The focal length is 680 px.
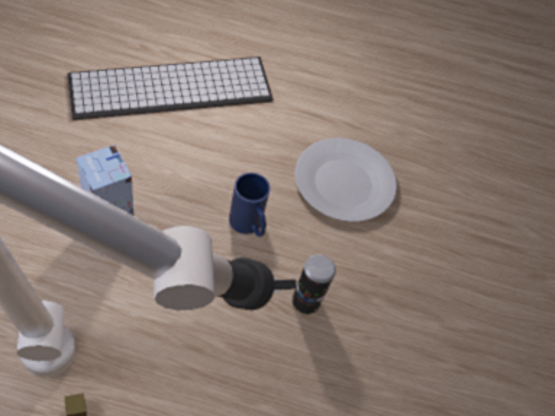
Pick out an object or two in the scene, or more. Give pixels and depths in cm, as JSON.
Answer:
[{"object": "block", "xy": [76, 406], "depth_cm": 104.0}, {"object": "keyboard", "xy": [167, 87], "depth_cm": 145.5}]

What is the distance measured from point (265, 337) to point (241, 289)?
0.359 meters

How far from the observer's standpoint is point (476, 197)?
1.433 meters

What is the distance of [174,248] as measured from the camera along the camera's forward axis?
742mm

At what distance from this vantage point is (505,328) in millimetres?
1274

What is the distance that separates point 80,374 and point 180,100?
2.043 feet

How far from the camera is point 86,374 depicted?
1101mm

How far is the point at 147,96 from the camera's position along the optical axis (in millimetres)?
1433

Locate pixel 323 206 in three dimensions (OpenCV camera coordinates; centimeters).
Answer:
(9.1, -0.3, 134.6)

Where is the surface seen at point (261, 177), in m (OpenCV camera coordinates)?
(-0.029, -0.056, 1.244)

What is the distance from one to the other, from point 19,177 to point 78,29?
0.991 metres

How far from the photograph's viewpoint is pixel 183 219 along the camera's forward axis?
129.7cm

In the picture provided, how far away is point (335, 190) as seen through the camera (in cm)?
138.5

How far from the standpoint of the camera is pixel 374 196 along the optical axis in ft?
4.550
